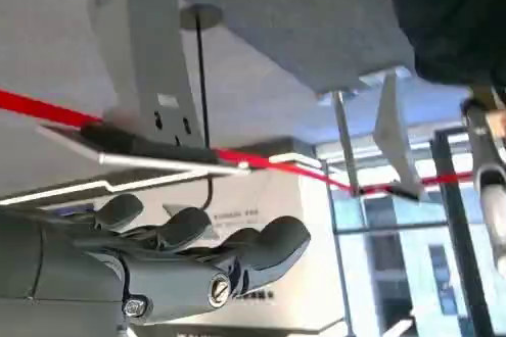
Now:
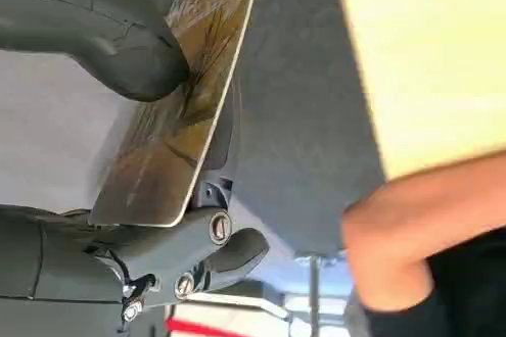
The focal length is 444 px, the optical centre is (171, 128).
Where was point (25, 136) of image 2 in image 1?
[21, 30]
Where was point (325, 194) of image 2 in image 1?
[334, 11]
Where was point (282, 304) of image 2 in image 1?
[315, 156]
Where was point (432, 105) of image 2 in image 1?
out of view
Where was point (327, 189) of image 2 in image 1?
[335, 4]
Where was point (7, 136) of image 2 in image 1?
[5, 35]
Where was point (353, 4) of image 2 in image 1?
out of view
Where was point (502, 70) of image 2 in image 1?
out of view
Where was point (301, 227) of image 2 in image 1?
[316, 60]
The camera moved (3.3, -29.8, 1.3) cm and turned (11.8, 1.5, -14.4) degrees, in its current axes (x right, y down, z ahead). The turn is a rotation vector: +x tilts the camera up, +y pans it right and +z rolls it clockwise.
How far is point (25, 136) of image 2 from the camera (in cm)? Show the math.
Same point in image 1: (21, 30)
Lens distortion: small
Without the rotation = (21, 30) rotated by (-11.8, -1.5, 14.4) degrees = (30, 87)
Disparity in y = 87 - 136 = -49 px
Pixels from centre = 87 - 128 = -41 px
Depth = (focal length · move down - pixels from centre · move ahead) / disparity = (444 · (-29.8) - (-41) · 1.3) / (-49) = (-13231.2 - (-53.3)) / (-49) = -13177.9 / (-49) = 268.9 cm
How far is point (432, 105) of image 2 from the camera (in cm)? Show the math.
Same point in image 1: out of view, so can't triangulate
Depth ≈ 37.1 cm
